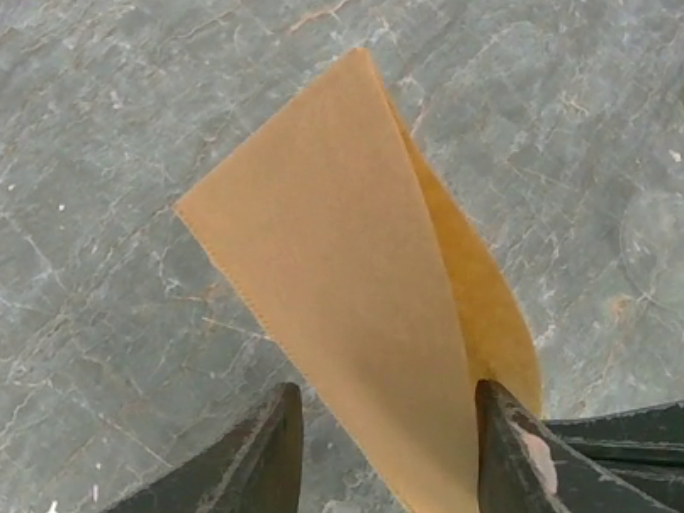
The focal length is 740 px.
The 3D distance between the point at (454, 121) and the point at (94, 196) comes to 21.9 cm.
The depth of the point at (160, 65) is 42.8 cm.
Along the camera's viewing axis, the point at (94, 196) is 40.1 cm out.
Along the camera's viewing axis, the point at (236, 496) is 8.7 cm out.
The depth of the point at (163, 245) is 40.4 cm.
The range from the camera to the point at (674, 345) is 47.1 cm.
